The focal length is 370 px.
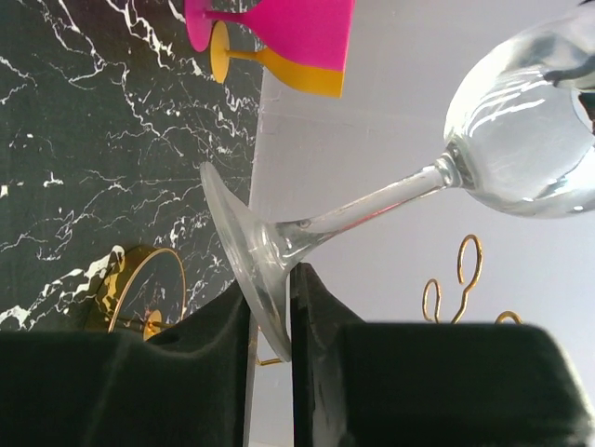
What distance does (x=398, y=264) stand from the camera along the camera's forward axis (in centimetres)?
81.9

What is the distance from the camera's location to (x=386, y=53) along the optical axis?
75.1cm

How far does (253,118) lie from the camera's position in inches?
28.44

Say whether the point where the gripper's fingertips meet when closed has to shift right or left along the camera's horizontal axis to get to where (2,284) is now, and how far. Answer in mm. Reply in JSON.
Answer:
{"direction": "left", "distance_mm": 153}

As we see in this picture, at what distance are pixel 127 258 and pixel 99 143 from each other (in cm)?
10.1

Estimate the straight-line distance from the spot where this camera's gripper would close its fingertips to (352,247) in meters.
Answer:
0.683

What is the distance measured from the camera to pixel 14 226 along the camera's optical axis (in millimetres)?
200

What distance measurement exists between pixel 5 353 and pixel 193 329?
1.86 inches

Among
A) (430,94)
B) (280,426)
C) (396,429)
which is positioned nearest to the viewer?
(396,429)

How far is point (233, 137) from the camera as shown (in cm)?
60.4

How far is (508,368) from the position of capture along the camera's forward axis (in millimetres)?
32

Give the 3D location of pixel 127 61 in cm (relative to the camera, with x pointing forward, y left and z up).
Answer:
(28.2, 13.3, 12.8)

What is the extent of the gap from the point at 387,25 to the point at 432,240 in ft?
1.510

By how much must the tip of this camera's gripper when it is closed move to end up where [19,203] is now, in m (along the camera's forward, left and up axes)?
(0.052, 0.147, 0.030)

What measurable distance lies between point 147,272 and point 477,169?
286 mm

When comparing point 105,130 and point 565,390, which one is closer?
point 565,390

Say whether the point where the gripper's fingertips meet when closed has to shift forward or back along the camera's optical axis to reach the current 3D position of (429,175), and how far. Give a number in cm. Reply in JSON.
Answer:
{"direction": "back", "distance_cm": 2.7}

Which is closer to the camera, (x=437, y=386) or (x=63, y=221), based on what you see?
(x=437, y=386)

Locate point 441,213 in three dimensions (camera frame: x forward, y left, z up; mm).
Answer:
(794, -311, 29)

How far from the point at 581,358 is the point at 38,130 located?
1.050 m

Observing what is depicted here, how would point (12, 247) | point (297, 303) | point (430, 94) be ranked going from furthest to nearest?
point (430, 94)
point (12, 247)
point (297, 303)

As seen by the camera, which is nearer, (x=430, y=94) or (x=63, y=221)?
(x=63, y=221)

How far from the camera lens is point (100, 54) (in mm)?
249

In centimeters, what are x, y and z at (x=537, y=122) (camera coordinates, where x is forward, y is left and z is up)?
(11.2, -7.4, 3.2)

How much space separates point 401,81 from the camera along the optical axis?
75.8 centimetres

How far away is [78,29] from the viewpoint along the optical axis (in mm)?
226
